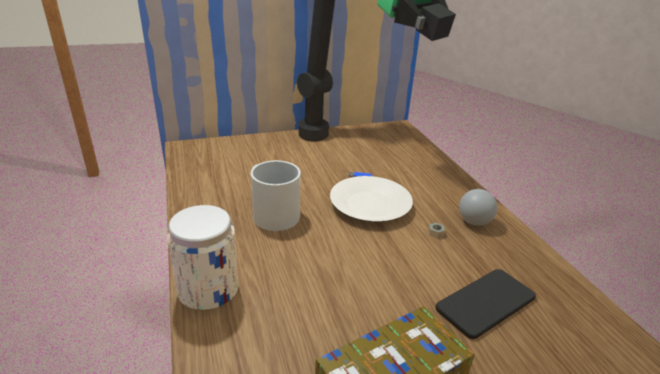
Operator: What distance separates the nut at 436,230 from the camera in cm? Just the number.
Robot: 80.4
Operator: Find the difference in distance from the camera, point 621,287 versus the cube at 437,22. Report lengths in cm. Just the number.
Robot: 106.6
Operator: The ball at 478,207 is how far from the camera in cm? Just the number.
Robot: 80.4
